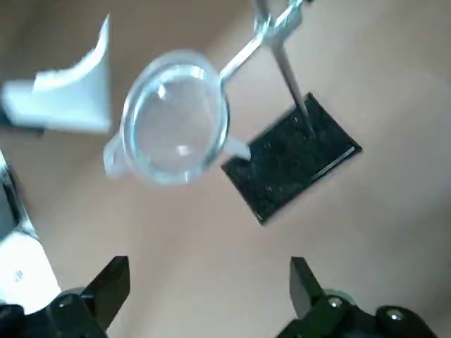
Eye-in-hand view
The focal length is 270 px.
- gripper advance to level with the filter paper at pixel [70, 98] (m): 0.06
- side shift to align with the filter paper at pixel [70, 98] (m; count right as positive): -0.11
- wrist frame vert delta from the gripper axis to the filter paper at pixel [70, 98] (m; use signs: + is up): +0.10
